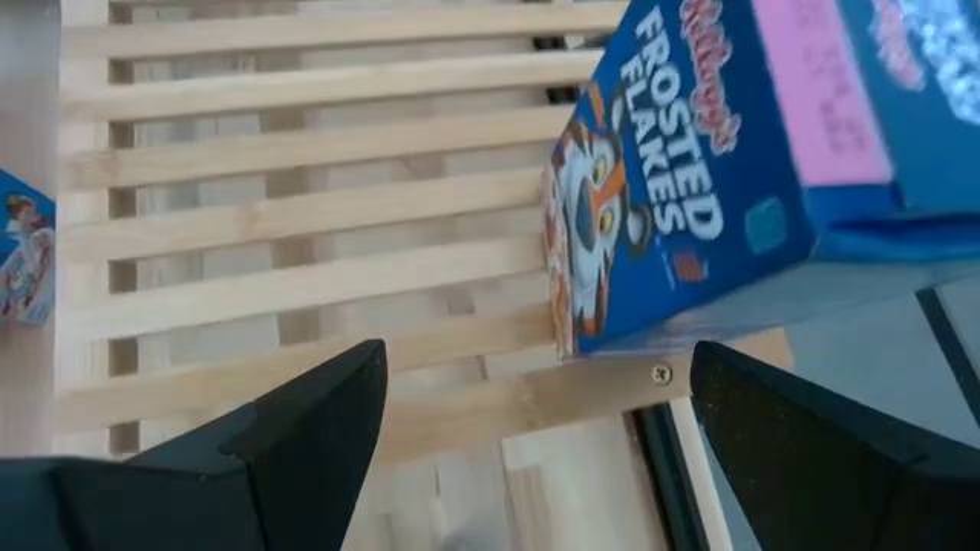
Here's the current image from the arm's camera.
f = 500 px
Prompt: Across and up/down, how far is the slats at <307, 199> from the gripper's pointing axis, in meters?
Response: Go 0.079 meters left and 0.020 meters up.

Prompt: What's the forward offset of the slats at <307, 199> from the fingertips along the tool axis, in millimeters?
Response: Estimated 84 millimeters.

